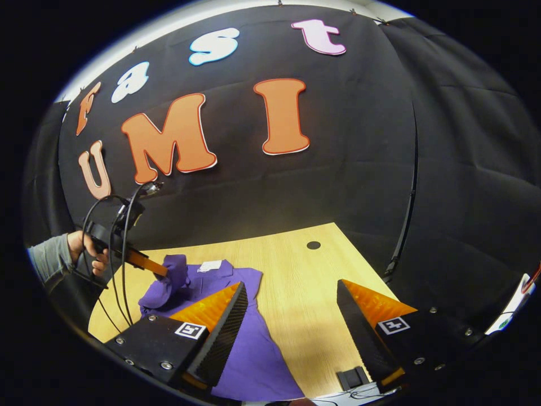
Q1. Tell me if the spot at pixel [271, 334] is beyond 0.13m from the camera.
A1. yes

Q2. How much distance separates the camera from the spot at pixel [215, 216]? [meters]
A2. Close to 0.689m.

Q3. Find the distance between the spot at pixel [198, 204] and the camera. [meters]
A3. 0.650m, roughly.

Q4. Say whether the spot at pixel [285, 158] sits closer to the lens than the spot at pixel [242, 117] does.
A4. no

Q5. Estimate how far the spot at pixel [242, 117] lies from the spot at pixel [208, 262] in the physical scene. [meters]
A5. 0.583m or so.

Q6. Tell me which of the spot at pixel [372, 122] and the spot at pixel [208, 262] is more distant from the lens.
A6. Looks like the spot at pixel [208, 262].

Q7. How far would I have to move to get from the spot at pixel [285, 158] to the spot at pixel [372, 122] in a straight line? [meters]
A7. About 0.353m.

